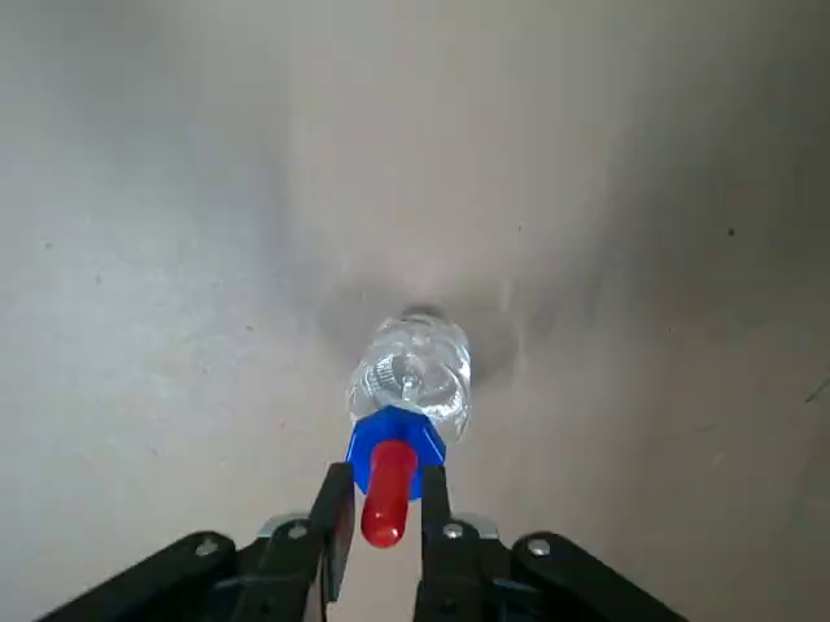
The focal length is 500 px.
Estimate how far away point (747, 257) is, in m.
0.244
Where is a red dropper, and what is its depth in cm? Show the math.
Pixel: (384, 508)
Edge pixels: (368, 491), (408, 497)
Size in pixels = √((408 − 368)² + (497 − 491)²) = 40 px
Real size ≈ 1.2 cm
Distance = focal length × real size / size in pixels = 500 × 1.2 / 40 = 15.0 cm
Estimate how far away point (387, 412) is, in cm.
18.1
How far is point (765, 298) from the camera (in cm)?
24.8
